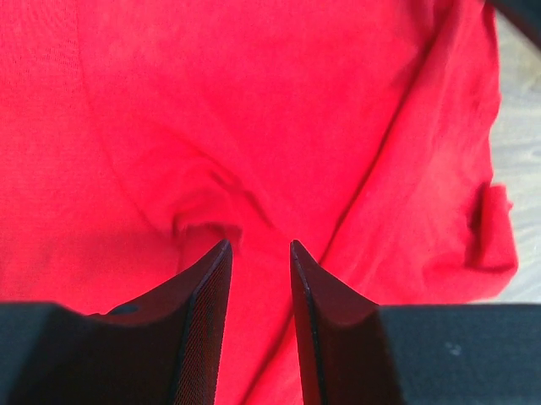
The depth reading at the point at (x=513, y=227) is 0.329 metres.
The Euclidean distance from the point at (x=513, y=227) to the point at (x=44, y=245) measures 0.389 metres.
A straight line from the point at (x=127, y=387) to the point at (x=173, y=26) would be 0.145 metres long.
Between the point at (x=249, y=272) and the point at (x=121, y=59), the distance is 0.124 metres.
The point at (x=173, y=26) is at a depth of 0.146 metres.
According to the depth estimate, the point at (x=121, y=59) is 0.139 metres from the camera.
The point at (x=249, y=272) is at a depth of 0.191 metres.
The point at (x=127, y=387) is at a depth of 0.053 metres.
